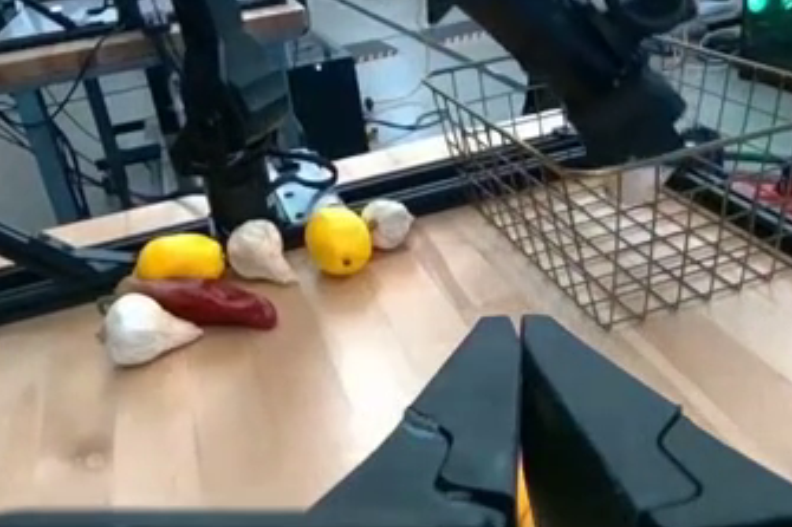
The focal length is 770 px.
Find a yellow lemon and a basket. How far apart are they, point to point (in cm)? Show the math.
Yellow lemon: pixel (336, 235), depth ≈ 60.5 cm
Basket: pixel (653, 232), depth ≈ 57.5 cm
Difference across the image ≈ 24.1 cm
Depth difference = 60.5 - 57.5 = 3.0 cm
Straight-line distance = √(difference across the image² + depth difference²) = √(24.1² + 3.0²) = 24.3 cm
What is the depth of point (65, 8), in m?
2.112
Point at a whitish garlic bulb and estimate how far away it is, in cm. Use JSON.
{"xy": [254, 246], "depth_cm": 62.0}
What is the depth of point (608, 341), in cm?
49.5
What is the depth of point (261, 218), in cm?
65.7
